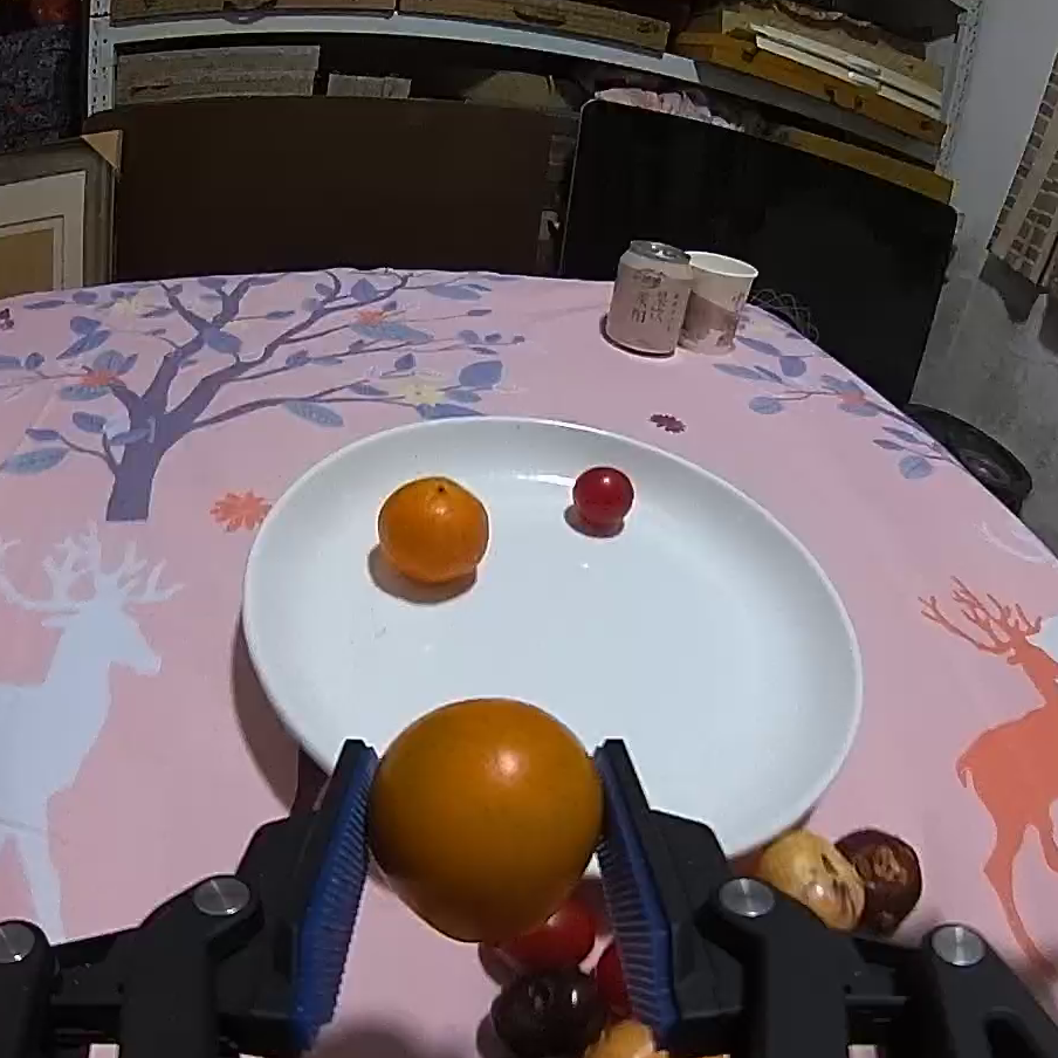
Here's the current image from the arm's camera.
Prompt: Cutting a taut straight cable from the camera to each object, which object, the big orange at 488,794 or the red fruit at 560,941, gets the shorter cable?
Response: The big orange.

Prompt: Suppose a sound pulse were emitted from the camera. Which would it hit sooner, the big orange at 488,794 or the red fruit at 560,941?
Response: The big orange.

